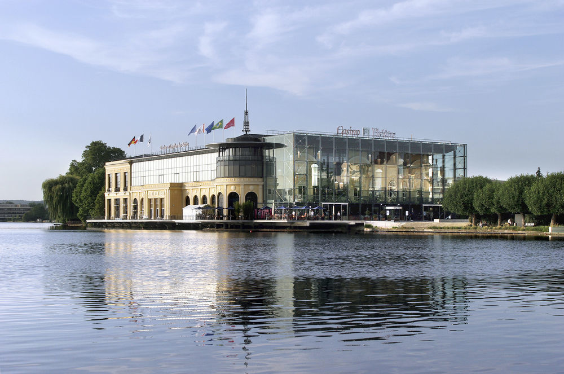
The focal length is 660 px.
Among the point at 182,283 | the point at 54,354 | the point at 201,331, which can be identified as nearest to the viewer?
the point at 54,354

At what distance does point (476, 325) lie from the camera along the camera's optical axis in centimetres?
2080

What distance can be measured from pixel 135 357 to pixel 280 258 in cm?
3542

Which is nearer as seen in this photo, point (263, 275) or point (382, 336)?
point (382, 336)

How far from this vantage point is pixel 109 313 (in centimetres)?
2331

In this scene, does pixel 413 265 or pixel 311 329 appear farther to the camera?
pixel 413 265

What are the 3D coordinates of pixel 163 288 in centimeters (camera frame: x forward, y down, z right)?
(3094, 476, -557)

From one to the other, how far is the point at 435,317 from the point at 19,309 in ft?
48.6

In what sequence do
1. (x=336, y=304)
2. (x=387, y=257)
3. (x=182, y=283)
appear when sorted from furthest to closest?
(x=387, y=257)
(x=182, y=283)
(x=336, y=304)

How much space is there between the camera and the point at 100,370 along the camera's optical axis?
49.2 ft

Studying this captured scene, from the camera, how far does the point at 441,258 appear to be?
5191cm

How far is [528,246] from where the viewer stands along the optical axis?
66250 millimetres

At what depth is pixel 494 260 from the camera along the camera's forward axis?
49.2m

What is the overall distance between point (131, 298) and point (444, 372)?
1602cm

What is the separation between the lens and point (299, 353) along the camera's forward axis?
16578mm

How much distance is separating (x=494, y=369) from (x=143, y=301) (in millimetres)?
15432

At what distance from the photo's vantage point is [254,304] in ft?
84.1

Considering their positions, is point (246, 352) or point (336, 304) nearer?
point (246, 352)

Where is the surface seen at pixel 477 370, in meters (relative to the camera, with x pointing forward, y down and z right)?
(15.06, 4.19, 4.48)

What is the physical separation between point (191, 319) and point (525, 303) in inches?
509

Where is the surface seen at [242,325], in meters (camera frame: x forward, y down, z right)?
(20.69, 4.35, -1.23)

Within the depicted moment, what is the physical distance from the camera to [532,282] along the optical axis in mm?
33688

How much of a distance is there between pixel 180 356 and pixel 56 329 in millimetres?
5685
